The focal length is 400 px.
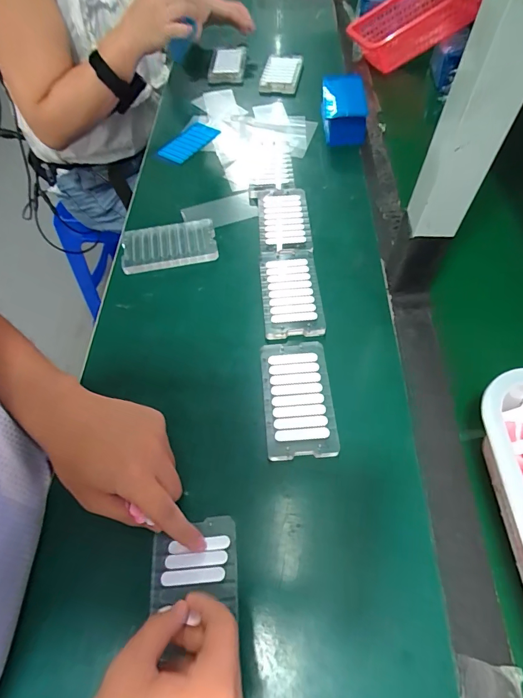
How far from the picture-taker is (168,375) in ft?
1.41

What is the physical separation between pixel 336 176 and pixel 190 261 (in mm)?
256

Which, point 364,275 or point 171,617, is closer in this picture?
point 171,617

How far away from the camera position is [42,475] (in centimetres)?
36.0

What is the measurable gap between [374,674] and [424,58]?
90.5 centimetres

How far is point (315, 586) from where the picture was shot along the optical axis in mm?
332

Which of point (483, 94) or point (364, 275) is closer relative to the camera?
point (483, 94)

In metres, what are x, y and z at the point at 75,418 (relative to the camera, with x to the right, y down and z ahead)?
(-0.152, 0.057, 0.328)

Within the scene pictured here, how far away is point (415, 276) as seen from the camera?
0.47 meters

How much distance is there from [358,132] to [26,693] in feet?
2.43

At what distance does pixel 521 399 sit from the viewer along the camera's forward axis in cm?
35.0

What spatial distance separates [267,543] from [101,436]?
0.552 ft

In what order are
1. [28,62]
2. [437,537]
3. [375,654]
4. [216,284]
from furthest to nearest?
1. [28,62]
2. [216,284]
3. [437,537]
4. [375,654]

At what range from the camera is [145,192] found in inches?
25.57

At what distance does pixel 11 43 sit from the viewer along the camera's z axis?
2.007ft

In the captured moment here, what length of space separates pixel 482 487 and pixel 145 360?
1.162 ft

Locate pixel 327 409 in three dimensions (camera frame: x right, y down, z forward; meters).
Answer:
(0.065, 0.059, 0.394)

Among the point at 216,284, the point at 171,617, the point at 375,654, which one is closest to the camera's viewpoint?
the point at 171,617

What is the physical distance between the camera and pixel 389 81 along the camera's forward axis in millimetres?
750

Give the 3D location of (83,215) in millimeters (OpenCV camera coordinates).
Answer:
(-414, -310, 931)

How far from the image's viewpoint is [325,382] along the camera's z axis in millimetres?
411

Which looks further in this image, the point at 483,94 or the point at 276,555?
the point at 276,555

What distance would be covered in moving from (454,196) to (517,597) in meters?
0.34
